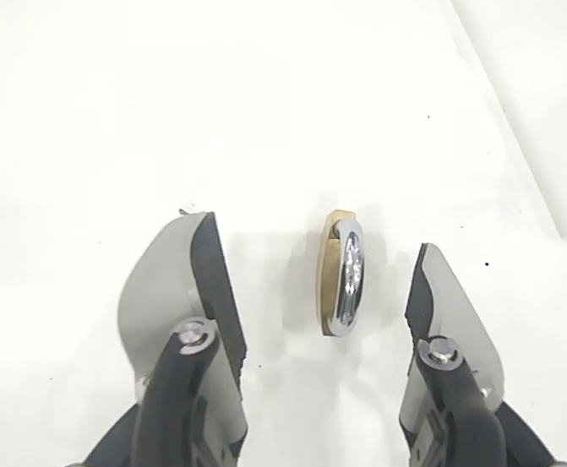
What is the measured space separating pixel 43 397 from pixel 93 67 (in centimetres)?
14.3

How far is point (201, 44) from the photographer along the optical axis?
0.592 ft

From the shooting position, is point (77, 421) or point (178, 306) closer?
point (178, 306)

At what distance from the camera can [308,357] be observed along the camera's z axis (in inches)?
6.86

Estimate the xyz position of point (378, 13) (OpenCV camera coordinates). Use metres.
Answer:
(0.041, -0.097, 0.178)

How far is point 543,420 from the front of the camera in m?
0.169

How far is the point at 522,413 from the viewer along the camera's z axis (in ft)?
0.556

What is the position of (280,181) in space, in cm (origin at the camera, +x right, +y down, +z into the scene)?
(-0.1, -2.2, 17.7)

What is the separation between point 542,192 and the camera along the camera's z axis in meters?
0.171

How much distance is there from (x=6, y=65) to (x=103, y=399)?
0.149m

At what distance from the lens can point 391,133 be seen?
176 mm

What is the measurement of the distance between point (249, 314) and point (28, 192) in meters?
0.107

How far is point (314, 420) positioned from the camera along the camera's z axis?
0.569 ft

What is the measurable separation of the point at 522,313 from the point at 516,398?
40 millimetres

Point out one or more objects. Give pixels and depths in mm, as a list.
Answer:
- lock (340, 284): 139 mm
- table (58, 63): 183 mm

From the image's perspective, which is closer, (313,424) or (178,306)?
(178,306)

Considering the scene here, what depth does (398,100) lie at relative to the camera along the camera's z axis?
0.176 metres
